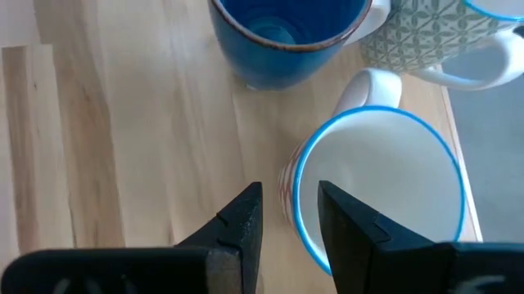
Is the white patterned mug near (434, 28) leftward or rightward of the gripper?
right
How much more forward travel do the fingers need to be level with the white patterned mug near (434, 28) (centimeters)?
8.1
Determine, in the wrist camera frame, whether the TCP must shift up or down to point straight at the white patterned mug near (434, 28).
up
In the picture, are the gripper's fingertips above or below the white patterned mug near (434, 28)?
below
